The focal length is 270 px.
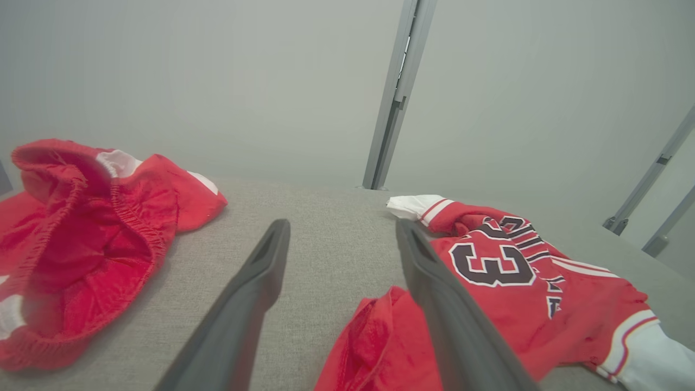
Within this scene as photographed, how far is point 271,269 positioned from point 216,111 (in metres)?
0.630

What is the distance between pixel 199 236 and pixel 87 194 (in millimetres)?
102

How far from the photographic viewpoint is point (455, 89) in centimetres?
69.2

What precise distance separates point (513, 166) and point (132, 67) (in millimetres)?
1008

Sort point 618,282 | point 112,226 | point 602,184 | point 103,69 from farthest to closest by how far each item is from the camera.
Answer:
1. point 602,184
2. point 103,69
3. point 618,282
4. point 112,226

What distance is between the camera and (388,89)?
0.659 m

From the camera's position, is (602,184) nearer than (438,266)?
No

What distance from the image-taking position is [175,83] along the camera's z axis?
0.565m

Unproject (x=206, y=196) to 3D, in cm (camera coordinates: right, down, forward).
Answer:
(-15.9, 0.9, 30.6)

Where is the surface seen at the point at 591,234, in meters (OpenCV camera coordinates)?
(0.484, 0.092, 0.513)

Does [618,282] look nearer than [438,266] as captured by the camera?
No

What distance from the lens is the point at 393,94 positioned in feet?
2.195

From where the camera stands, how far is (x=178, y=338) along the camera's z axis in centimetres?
19.1

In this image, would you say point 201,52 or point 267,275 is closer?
point 267,275

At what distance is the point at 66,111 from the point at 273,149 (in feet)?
1.422

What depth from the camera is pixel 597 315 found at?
234mm

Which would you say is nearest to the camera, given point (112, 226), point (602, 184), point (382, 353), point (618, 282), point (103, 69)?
point (382, 353)

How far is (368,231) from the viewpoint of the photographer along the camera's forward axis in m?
0.344

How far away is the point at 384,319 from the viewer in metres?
0.180

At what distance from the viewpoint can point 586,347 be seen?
0.227 meters

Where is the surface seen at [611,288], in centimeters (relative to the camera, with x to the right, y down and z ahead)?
(29.4, 11.1, 28.4)

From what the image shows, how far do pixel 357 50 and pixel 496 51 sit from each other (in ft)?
1.175

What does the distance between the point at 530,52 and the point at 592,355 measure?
71.8 cm
